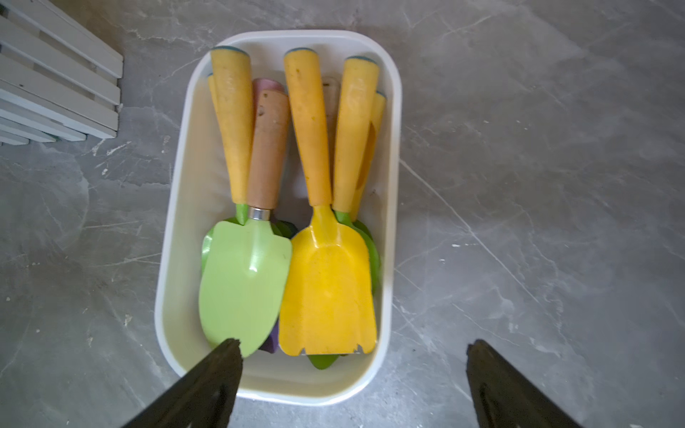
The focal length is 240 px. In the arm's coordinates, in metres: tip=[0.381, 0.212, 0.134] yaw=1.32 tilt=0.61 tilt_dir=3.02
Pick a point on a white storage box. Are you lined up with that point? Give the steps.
White storage box: pixel (393, 148)
Going straight down, the gripper lands at: (357, 306)
Offset right in the image ≈ 0.026 m
Offset up in the image ≈ 0.104 m
Image right, in the arm's axes = (cos(yaw), sin(yaw)) = (cos(1.32), sin(1.32)) = (0.248, 0.969)
Image up, in the arm's axes = (-sin(yaw), cos(yaw)) = (-0.969, 0.248)
Move = offset right * image right + offset up * image up = 0.026 * (0.248, 0.969) + 0.104 * (-0.969, 0.248) = (-0.094, 0.051) m
Target = tip + move = (0.381, 0.212) + (-0.094, 0.051) = (0.287, 0.263) m
Length of the move = sqrt((-0.094)^2 + 0.051^2) = 0.107 m
Lined up (within 0.02 m)? 0.107 >= 0.02, so no
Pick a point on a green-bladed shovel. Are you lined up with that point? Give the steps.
Green-bladed shovel: pixel (244, 281)
Going straight down, the gripper lands at: (357, 306)
Offset right in the image ≈ -0.090 m
Offset up in the image ≈ 0.014 m
Image right, in the arm's axes = (cos(yaw), sin(yaw)) = (cos(1.32), sin(1.32)) = (0.248, 0.969)
Image up, in the arm's axes = (-sin(yaw), cos(yaw)) = (-0.969, 0.248)
Move = offset right * image right + offset up * image up = -0.090 * (0.248, 0.969) + 0.014 * (-0.969, 0.248) = (-0.036, -0.084) m
Target = tip + move = (0.381, 0.212) + (-0.036, -0.084) = (0.345, 0.128) m
Length of the move = sqrt((-0.036)^2 + (-0.084)^2) = 0.091 m
Lined up (within 0.02 m)? 0.091 >= 0.02, so no
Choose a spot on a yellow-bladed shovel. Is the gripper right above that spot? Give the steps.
Yellow-bladed shovel: pixel (328, 281)
Going straight down, the gripper lands at: (357, 306)
Offset right in the image ≈ -0.023 m
Offset up in the image ≈ 0.016 m
Image right, in the arm's axes = (cos(yaw), sin(yaw)) = (cos(1.32), sin(1.32)) = (0.248, 0.969)
Image up, in the arm's axes = (-sin(yaw), cos(yaw)) = (-0.969, 0.248)
Move = offset right * image right + offset up * image up = -0.023 * (0.248, 0.969) + 0.016 * (-0.969, 0.248) = (-0.021, -0.018) m
Target = tip + move = (0.381, 0.212) + (-0.021, -0.018) = (0.360, 0.194) m
Length of the move = sqrt((-0.021)^2 + (-0.018)^2) = 0.028 m
Lined up (within 0.02 m)? 0.028 >= 0.02, so no
